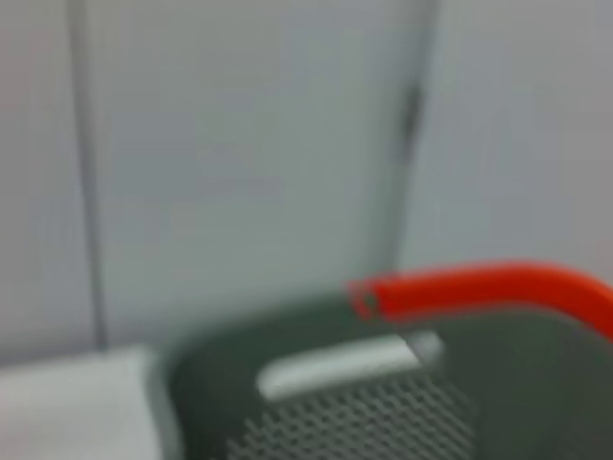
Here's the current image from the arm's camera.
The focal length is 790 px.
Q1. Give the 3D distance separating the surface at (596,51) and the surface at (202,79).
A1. Roughly 0.276 m.

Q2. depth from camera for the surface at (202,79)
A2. Roughly 0.601 m.

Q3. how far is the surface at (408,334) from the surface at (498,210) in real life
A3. Roughly 0.205 m.

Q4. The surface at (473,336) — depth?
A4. Roughly 0.444 m.

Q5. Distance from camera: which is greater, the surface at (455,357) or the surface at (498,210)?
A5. The surface at (498,210).

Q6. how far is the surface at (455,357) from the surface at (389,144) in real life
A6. Roughly 0.275 m.

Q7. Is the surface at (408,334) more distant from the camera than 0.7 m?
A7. No.

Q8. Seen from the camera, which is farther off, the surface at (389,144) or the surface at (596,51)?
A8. The surface at (389,144).

